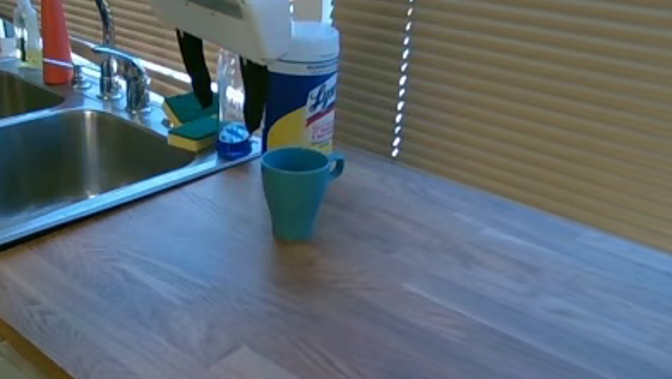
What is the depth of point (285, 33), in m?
0.63
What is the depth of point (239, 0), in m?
0.63
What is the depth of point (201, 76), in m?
0.77
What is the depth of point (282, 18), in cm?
62.4
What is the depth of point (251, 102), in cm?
71.0
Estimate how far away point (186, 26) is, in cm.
72.0
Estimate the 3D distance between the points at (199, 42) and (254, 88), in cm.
10.0
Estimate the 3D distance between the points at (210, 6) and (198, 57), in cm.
9.2
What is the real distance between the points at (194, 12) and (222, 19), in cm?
4.7
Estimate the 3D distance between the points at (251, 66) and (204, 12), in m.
0.07
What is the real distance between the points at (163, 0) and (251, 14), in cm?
16.1
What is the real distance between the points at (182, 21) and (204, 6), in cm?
5.3
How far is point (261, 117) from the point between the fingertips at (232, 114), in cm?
5.0
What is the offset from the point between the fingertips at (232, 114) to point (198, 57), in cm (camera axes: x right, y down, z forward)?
-3.8, -5.9, -1.9
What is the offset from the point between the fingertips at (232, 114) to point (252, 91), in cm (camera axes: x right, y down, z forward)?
2.3, -0.6, -7.1
